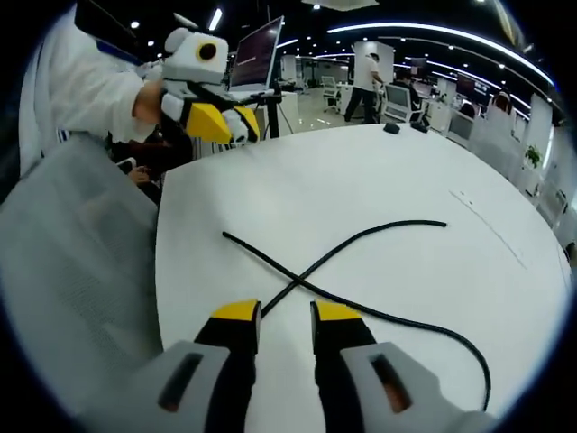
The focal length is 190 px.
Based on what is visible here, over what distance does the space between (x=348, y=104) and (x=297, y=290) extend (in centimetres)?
395.5

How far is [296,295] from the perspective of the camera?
0.191m

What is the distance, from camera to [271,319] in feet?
0.562

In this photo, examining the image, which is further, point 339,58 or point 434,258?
point 339,58

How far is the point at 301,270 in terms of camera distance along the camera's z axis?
0.703 ft

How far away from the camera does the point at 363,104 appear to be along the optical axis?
9.456 feet

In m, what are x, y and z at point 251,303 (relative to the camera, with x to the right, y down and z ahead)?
(-0.021, 0.048, 0.098)

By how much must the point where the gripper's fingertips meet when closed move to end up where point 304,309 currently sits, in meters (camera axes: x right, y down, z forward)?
(0.012, 0.031, 0.052)

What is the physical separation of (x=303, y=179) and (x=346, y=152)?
0.589 feet

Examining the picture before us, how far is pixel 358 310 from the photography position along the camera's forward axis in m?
0.171

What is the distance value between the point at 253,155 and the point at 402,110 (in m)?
2.536

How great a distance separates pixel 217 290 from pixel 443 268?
0.960 feet

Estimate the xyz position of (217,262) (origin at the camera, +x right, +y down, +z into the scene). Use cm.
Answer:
(-9.0, 5.7, 22.6)

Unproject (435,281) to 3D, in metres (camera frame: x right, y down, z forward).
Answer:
(0.185, 0.080, 0.178)

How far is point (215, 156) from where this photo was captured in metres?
0.480

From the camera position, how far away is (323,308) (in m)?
0.099

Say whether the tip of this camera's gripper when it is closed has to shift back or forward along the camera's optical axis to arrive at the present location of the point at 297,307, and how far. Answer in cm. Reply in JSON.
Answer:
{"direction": "forward", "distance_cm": 5.5}

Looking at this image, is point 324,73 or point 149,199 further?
point 324,73

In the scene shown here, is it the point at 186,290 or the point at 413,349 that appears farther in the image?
the point at 186,290

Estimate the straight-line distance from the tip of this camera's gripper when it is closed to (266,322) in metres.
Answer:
0.066

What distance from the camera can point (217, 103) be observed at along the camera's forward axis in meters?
0.172

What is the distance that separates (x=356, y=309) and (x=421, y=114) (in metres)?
3.042

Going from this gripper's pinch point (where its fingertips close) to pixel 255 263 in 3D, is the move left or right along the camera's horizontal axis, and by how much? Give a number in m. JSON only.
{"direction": "left", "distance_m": 0.044}

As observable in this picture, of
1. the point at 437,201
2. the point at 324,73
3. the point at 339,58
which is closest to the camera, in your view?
the point at 437,201

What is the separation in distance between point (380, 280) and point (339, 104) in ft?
14.728

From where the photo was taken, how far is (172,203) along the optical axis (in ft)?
1.088

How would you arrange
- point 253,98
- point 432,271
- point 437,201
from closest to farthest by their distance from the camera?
point 432,271 < point 437,201 < point 253,98
